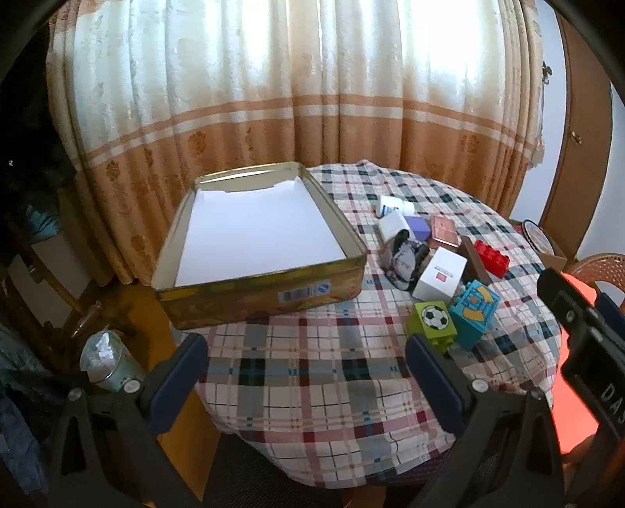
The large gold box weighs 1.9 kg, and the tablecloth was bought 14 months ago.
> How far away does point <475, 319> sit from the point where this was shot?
about 17.1 cm
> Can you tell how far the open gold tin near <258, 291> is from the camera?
about 18.9 cm
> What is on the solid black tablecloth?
The tablecloth is plaid, not solid black.
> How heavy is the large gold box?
1.9 kg
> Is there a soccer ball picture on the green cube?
Yes, the green cube shows a soccer ball.
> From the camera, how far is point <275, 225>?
about 32.5 cm
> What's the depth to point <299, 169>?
about 40.4 cm
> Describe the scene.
A table with a plaid cloth stands in front of closed cream and orange-brown curtains. On it are a large open gold box with a white inside and a cluster of small objects, including colourful blocks and a red toy brick. Dark gripper parts are visible at the edges, and a brown door is at the right.
